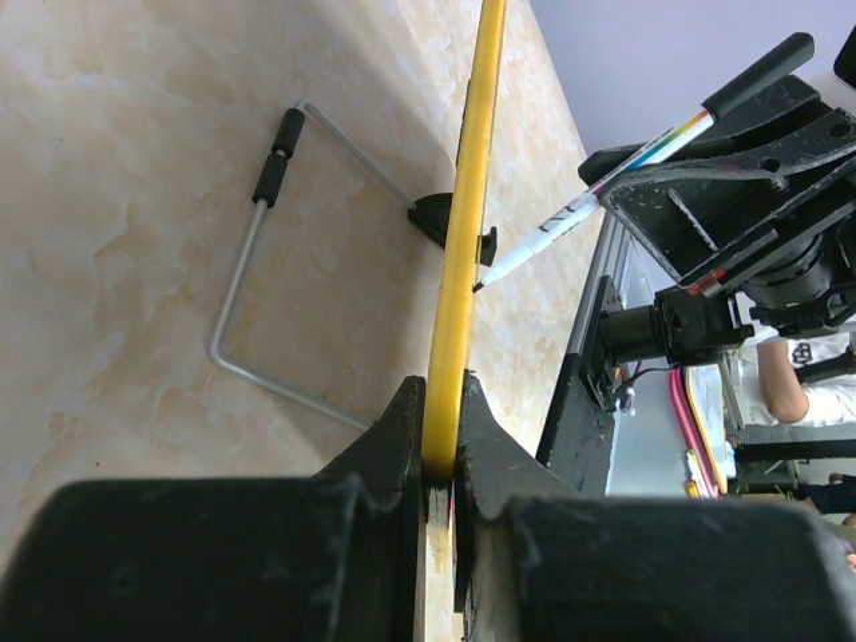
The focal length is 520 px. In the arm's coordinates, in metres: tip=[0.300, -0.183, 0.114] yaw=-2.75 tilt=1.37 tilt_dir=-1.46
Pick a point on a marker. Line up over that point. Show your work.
Marker: pixel (795, 50)
Going straight down, the gripper lands at: (230, 425)
Gap right in the picture ≈ 0.089 m
Gap up in the picture ≈ 0.133 m
Picture right, in the arm's axes = (cos(yaw), sin(yaw)) = (cos(-2.75), sin(-2.75)) = (-0.924, -0.382)
Picture up, in the arm's axes = (-sin(yaw), cos(yaw)) = (0.382, -0.924)
Move = gap right × picture right + gap up × picture up = 0.089 × (-0.924, -0.382) + 0.133 × (0.382, -0.924) = (-0.031, -0.157) m
Goal = tip + move = (0.300, -0.183) + (-0.031, -0.157) = (0.269, -0.340) m
Length of the move = √((-0.031)² + (-0.157)²) = 0.160 m
Lined up already (within 0.02 m)? 0.160 ≥ 0.02, so no
